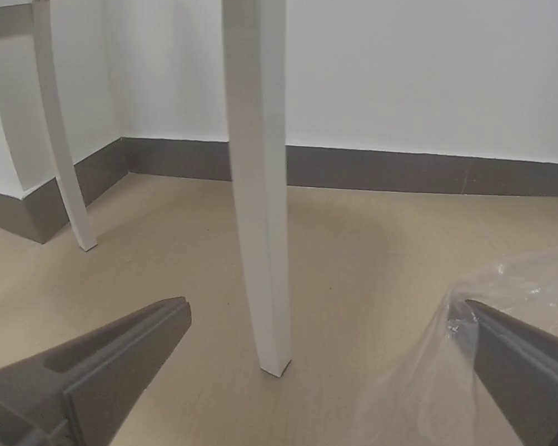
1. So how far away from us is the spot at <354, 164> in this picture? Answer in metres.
0.573 metres
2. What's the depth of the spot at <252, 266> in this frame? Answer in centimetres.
21.4 centimetres
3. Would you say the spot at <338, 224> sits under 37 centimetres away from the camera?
No
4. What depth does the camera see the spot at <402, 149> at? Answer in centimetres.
54.0 centimetres
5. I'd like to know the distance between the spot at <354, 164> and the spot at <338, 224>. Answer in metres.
0.144 metres
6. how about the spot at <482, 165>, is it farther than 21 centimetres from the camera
Yes
